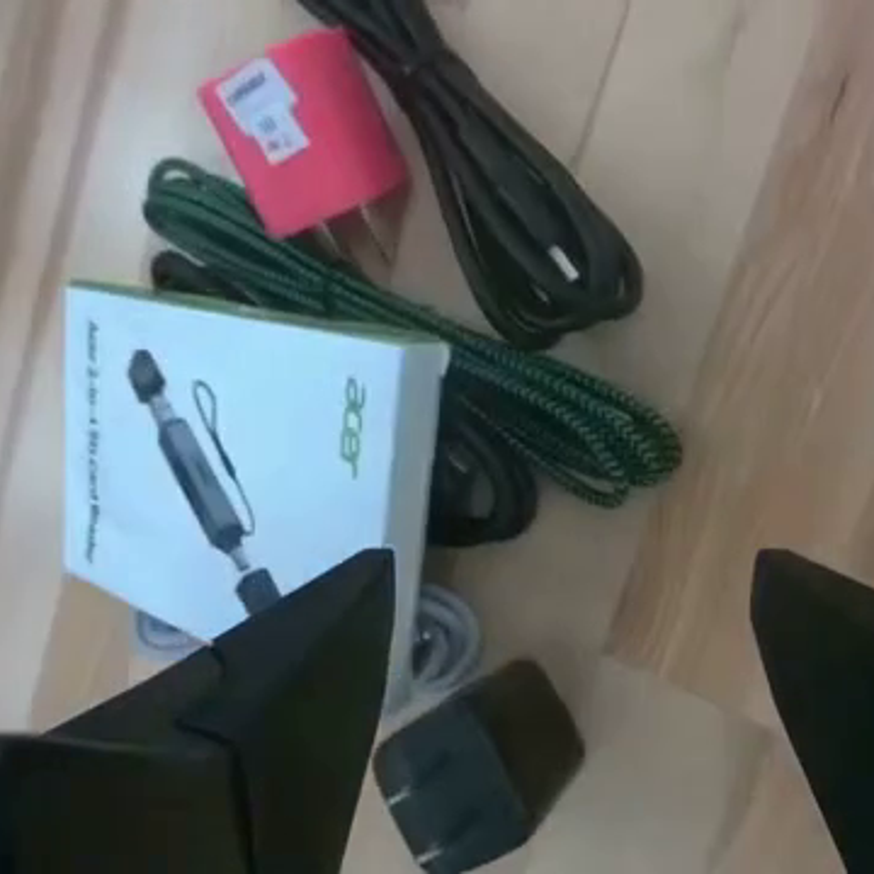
**In pixel coordinates, is x of the red charger minus x of the small black cube @ (x=479, y=758) negative or positive?
a. positive b. negative**
b

**If the camera were pointing due south, would the red charger be west or east of the small black cube @ (x=479, y=758)?
a. east b. west**
a

**Which is nearer to bumping into the top border of the picture: the small black cube @ (x=479, y=758) or the red charger?
a. the small black cube b. the red charger**
b

**If you slide a card upward over the picture from the bottom, which of the red charger or the small black cube @ (x=479, y=758) disappears sooner?
a. the red charger b. the small black cube**
b

**Would the white printed box @ (x=256, y=460) be on the left or right hand side of a person facing the camera head-on?
a. right b. left**
a

